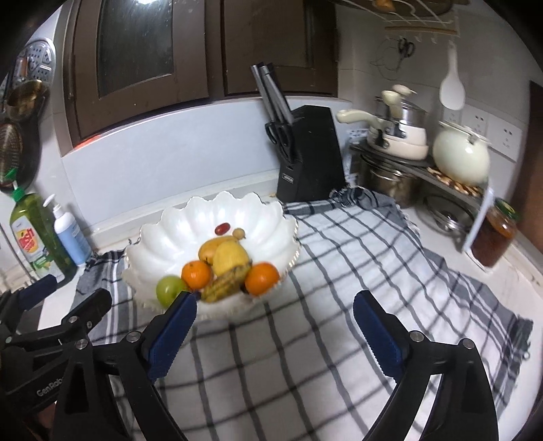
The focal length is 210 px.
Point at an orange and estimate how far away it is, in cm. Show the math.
Pixel: (263, 276)
Opposite edges: (246, 289), (274, 266)
Span in pixels = sqrt((274 - 246)^2 + (289 - 266)^2) = 36 px
Real span ≈ 4.6 cm
Depth = focal length * real span / span in pixels = 210 * 4.6 / 36 = 26.8 cm
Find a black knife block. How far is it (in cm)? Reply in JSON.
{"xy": [315, 170], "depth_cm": 43.9}
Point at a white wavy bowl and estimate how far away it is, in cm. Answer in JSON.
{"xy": [168, 244], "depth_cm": 36.6}
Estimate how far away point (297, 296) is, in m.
0.295
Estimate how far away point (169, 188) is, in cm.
43.2
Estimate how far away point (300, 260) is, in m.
0.354
